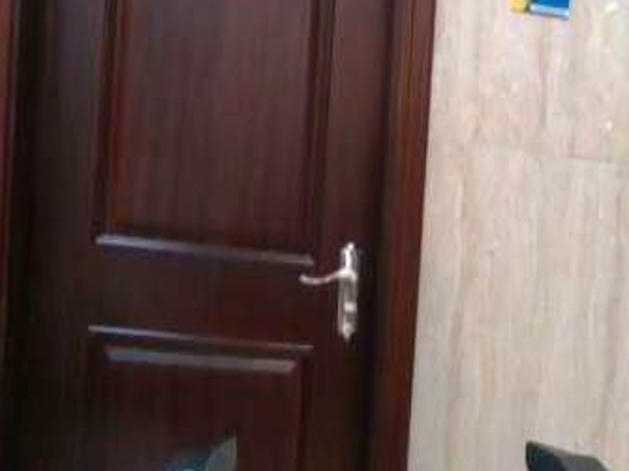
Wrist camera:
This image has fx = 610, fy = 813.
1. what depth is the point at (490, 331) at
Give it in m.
1.190
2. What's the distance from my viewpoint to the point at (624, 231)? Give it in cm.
121.2
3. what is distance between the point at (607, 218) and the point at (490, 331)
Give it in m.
0.299
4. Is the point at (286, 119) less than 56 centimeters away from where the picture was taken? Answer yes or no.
no
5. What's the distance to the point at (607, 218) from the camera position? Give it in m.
1.210
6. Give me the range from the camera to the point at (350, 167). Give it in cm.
127.0
